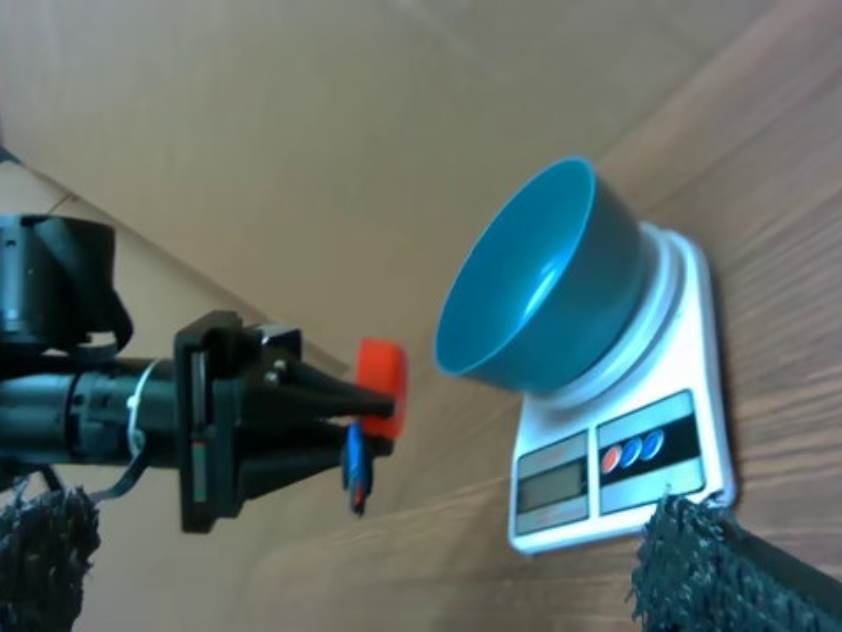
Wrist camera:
Input: What's the remaining forward stroke to the scale at column 621, row 446, in cm?
Output: approx. 18.7 cm
Input: Does reaching the scale at column 621, row 446 mean moving the hand left or right?
Output: right
